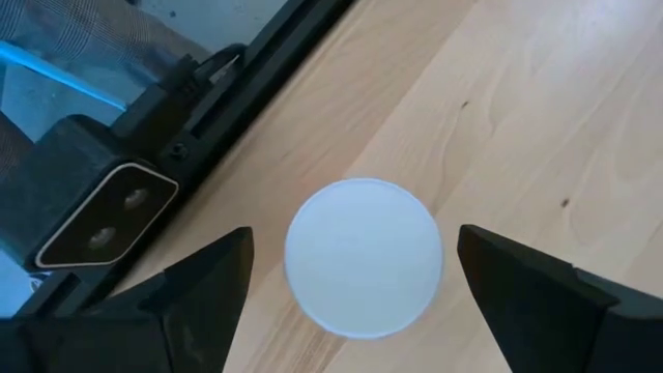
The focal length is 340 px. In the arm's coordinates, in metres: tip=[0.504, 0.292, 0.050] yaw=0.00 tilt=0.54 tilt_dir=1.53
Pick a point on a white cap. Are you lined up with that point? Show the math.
White cap: pixel (365, 255)
Where the gripper would land: (362, 241)
Offset right in the picture: about -0.002 m
Offset up in the picture: about -0.004 m
Picture right, in the arm's axes = (cos(yaw), sin(yaw)) = (cos(0.00), sin(0.00)) = (1.000, 0.000)
Picture up, in the arm's axes = (-sin(yaw), cos(yaw)) = (0.000, 1.000)
Move = offset right * picture right + offset up * picture up = -0.002 * (1.000, 0.000) + (-0.004) * (0.000, 1.000) = (-0.002, -0.004) m
New position = tip + move = (0.504, 0.292) + (-0.002, -0.004) = (0.502, 0.288) m
Length of the move = sqrt((-0.002)^2 + (-0.004)^2) = 0.004 m
Lined up (within 0.02 m)? 0.004 < 0.02, so yes
